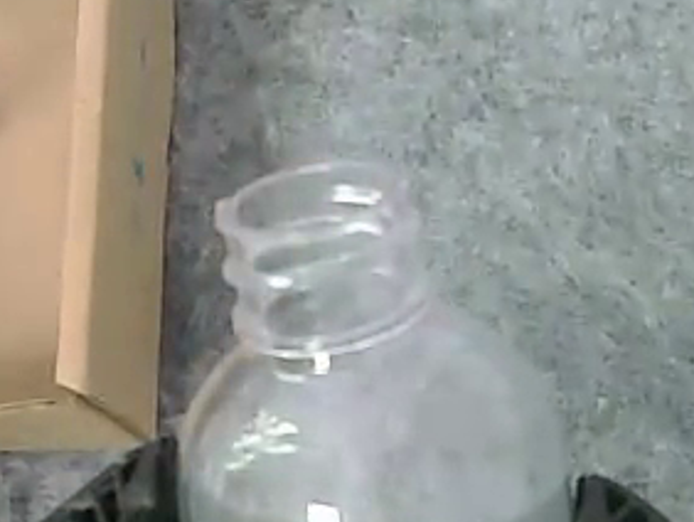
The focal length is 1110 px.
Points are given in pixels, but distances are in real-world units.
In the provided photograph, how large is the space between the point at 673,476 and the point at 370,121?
3.87 inches

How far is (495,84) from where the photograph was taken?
0.810 ft

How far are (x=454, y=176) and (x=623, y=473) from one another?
72mm

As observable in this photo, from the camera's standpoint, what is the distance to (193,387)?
0.229m

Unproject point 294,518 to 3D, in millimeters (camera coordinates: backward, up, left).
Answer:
(-130, -30, 6)

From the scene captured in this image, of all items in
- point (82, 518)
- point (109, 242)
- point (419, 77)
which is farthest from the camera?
point (419, 77)

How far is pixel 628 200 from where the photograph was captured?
23.5cm

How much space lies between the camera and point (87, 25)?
0.194m

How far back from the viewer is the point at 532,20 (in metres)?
0.252

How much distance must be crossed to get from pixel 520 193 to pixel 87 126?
0.311ft

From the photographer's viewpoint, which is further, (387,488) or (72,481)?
(72,481)

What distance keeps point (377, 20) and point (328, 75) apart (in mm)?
17

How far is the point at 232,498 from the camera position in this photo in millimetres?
132

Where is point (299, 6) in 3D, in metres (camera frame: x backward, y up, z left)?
(-0.258, 0.058, 0.011)

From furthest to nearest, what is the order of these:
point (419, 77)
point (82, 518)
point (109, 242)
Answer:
point (419, 77) → point (109, 242) → point (82, 518)

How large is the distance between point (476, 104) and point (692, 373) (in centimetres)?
7.4

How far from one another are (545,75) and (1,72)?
0.407 feet

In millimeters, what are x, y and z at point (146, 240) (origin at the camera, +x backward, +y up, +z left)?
(-220, 4, 40)

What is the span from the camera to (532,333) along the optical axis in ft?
0.741

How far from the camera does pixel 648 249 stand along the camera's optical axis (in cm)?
23.0

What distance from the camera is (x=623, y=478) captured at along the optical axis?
21.4cm

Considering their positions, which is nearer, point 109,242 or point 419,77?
point 109,242

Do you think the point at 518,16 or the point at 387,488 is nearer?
the point at 387,488
